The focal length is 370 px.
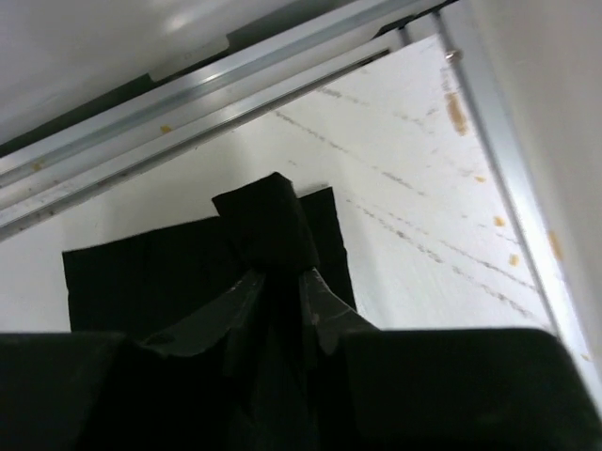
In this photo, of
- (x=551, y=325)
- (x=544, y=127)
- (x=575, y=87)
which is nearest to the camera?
(x=575, y=87)

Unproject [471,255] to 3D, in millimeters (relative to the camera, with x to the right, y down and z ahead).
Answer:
(127, 18, 276)

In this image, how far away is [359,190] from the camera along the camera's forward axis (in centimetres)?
25.9

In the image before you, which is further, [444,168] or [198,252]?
[444,168]

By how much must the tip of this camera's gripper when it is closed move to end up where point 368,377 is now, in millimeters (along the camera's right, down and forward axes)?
(13, -1, -111)

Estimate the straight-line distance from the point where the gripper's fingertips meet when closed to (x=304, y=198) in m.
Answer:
0.107

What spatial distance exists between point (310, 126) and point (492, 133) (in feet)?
0.453

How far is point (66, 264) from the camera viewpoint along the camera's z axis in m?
0.235

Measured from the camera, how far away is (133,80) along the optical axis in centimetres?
27.4

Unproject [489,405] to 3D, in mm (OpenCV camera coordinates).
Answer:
(15, 14, 30)

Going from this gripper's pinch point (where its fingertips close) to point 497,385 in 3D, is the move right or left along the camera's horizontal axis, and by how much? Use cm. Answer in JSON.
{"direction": "right", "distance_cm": 2.2}

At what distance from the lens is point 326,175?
254 millimetres

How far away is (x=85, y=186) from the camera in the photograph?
0.249 m

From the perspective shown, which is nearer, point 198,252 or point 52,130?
point 198,252

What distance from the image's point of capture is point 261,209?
15.1cm

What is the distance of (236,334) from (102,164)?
22.1 centimetres

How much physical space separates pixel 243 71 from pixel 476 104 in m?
0.173

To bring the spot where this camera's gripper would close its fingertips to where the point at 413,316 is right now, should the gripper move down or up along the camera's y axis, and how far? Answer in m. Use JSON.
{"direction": "down", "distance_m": 0.048}

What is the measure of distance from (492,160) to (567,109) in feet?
0.183

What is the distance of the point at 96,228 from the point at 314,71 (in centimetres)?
18.0

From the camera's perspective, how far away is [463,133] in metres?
0.266

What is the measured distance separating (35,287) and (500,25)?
1.167 feet

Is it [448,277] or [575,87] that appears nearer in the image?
[575,87]

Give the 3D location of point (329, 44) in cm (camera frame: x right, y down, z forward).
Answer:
(1.9, -13.5, 26.4)

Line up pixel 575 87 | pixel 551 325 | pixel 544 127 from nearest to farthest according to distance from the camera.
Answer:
pixel 575 87 → pixel 544 127 → pixel 551 325

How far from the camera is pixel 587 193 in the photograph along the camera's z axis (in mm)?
248

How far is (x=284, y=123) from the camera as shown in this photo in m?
0.247
